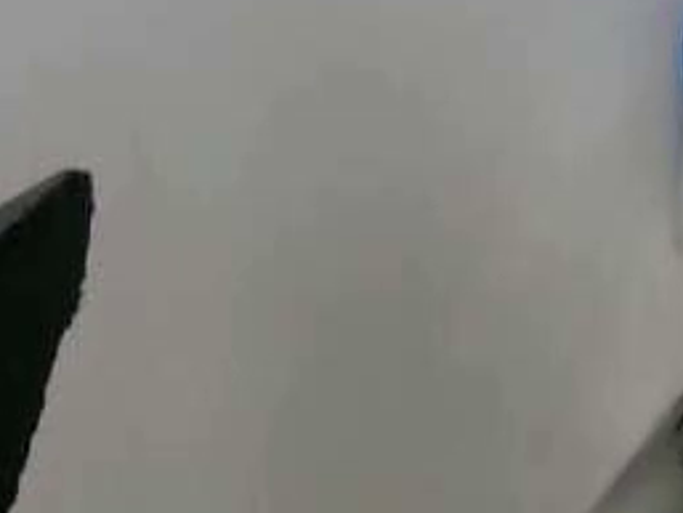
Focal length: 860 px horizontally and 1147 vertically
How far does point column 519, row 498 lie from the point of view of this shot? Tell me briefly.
Maybe 0.501m.
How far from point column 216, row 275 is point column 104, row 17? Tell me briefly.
Estimated: 0.120m.
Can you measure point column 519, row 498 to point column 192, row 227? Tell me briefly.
That's roughly 0.219m.
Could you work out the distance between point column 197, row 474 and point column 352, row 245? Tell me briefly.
Approximately 0.142m.
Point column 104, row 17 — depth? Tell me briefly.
The camera is 0.451m from point column 104, row 17.
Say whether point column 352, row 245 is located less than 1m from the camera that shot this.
yes
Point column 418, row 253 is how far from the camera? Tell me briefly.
Roughly 0.470m from the viewpoint.
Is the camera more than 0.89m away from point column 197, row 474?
no
